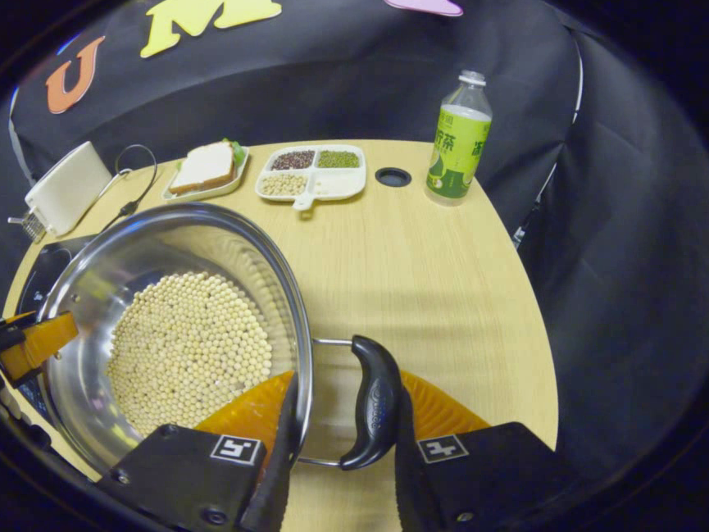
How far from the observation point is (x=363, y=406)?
0.324ft

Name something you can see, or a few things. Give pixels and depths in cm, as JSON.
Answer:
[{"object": "green-labelled bottle", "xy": [458, 138], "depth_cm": 25.7}]

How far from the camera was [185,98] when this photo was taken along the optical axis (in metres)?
0.408

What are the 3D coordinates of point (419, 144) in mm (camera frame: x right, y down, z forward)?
(134, -278, 472)

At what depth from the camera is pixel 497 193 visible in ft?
2.245

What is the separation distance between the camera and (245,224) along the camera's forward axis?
16.2 cm

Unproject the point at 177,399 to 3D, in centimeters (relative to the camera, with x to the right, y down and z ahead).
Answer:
(-13.2, 11.5, 14.2)

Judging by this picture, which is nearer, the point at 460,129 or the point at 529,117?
the point at 460,129

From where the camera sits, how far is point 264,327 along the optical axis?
18.3 centimetres

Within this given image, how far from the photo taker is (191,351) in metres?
0.166

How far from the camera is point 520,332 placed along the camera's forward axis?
0.229 metres

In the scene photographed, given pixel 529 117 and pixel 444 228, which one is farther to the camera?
pixel 529 117

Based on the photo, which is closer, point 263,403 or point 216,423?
point 216,423

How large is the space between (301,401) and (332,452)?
11.9cm

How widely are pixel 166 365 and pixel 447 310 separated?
0.856 ft

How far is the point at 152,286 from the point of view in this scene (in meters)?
0.196

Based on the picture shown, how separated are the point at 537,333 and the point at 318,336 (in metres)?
0.232

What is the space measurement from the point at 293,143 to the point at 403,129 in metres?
0.283
